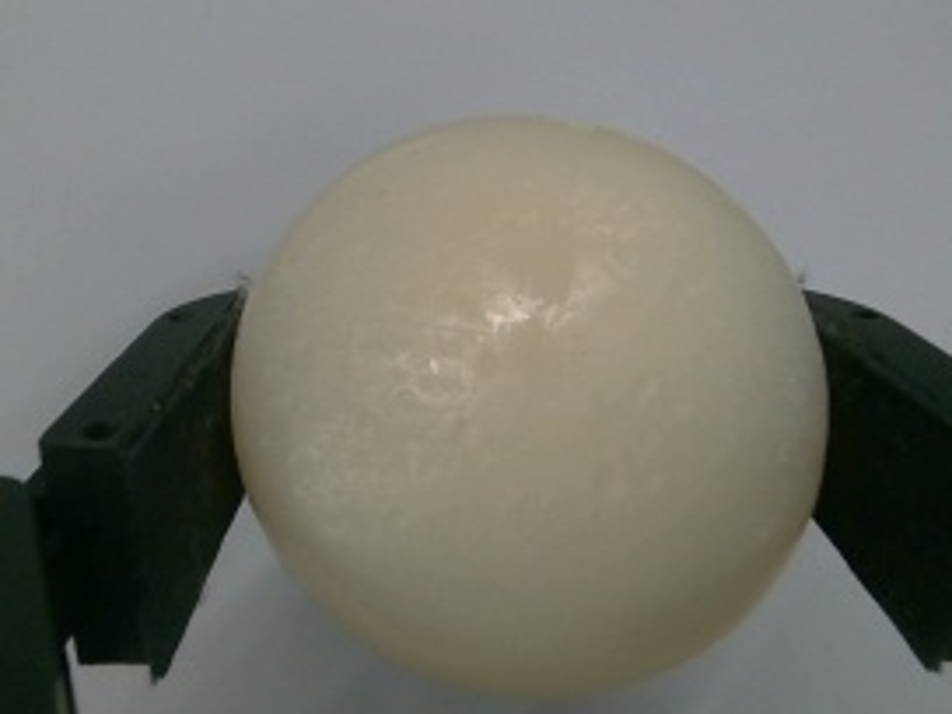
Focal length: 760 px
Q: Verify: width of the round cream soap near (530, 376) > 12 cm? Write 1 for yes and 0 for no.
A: 0
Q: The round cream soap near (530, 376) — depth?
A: Approx. 2.8 in.
